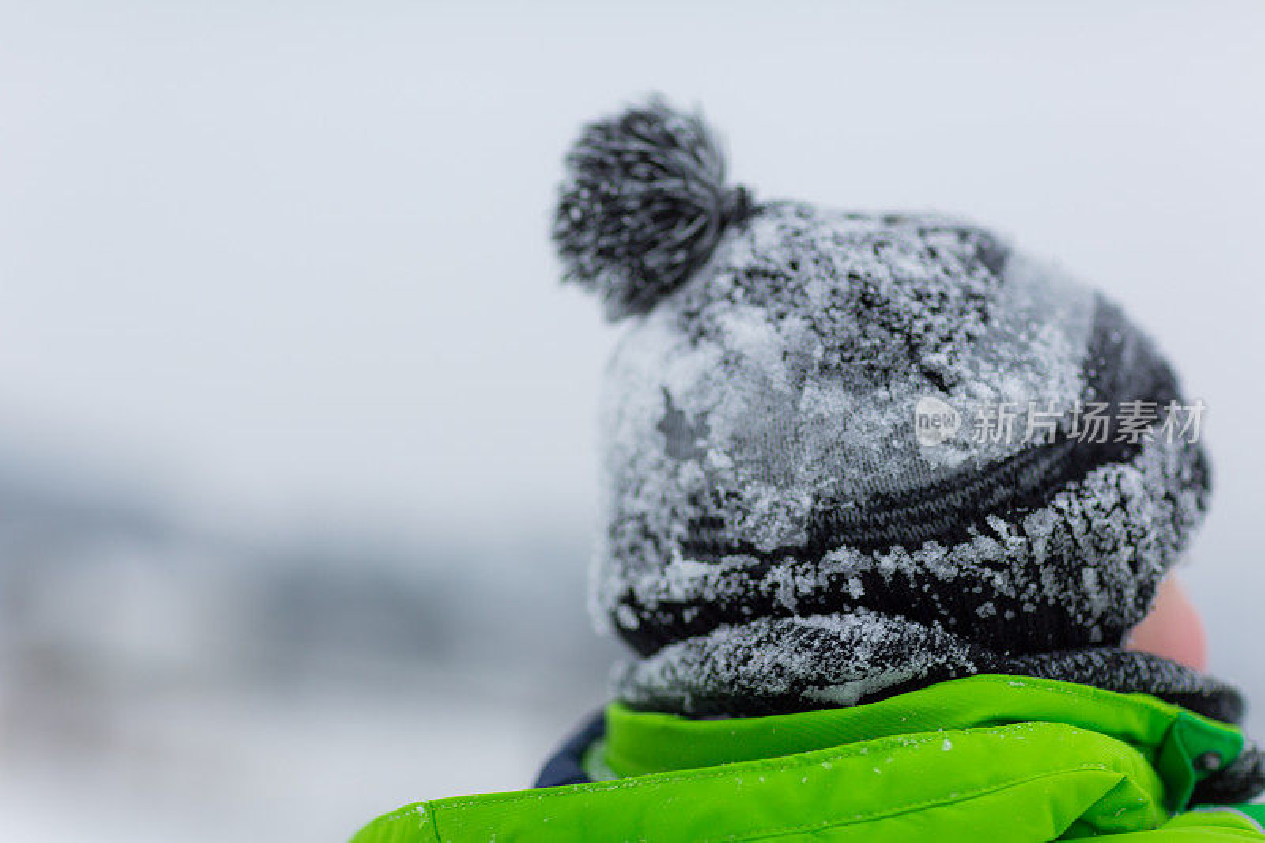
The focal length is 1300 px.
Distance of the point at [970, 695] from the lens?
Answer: 38.0 cm
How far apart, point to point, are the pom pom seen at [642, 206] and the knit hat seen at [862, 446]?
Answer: 13.0 cm
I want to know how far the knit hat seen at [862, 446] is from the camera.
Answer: 40.3 cm
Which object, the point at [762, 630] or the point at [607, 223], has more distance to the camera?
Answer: the point at [607, 223]
